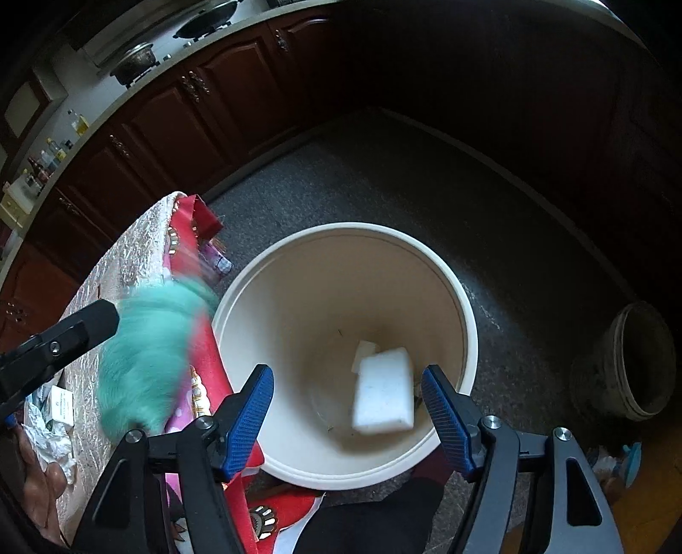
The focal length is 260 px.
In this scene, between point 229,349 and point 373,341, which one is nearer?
point 229,349

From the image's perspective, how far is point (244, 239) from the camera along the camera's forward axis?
3.312 ft

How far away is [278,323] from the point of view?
1.204 ft

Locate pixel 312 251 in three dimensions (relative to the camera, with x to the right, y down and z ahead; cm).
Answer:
(-3.8, -6.4, 31.5)

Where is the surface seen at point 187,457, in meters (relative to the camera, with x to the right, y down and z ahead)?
(-0.044, 0.043, 0.055)

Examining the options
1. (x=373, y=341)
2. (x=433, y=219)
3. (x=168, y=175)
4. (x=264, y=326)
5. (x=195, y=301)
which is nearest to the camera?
(x=195, y=301)

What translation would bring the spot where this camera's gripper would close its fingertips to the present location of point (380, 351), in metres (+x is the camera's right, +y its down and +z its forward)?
(0.056, 0.038, 0.272)

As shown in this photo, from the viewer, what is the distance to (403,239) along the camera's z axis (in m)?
0.27

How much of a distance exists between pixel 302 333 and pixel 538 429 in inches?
25.18

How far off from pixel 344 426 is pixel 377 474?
0.737 feet

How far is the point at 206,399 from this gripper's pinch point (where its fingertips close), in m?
0.12

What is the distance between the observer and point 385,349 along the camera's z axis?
0.40m

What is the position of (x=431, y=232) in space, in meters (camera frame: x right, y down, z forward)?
(0.292, -0.235, 0.819)

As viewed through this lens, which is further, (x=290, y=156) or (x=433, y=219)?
(x=290, y=156)

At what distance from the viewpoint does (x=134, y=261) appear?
0.786ft

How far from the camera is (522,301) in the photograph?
2.107ft

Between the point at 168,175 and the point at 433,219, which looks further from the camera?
the point at 168,175

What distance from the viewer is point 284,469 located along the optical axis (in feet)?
0.64

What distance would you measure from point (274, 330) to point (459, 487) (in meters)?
0.59

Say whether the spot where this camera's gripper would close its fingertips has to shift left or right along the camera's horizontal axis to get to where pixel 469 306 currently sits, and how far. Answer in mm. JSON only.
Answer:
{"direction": "right", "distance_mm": 116}

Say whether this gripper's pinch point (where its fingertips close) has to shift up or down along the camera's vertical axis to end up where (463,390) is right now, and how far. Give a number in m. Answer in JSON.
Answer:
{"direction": "down", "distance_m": 0.036}

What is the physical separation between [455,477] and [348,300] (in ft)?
1.74

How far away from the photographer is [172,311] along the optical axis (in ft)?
0.65

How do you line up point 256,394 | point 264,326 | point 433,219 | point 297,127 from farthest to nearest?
point 297,127 > point 433,219 > point 264,326 > point 256,394

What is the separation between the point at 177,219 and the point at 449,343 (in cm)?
37.1

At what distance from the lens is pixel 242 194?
3.833 ft

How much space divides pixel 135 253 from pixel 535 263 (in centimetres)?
97.7
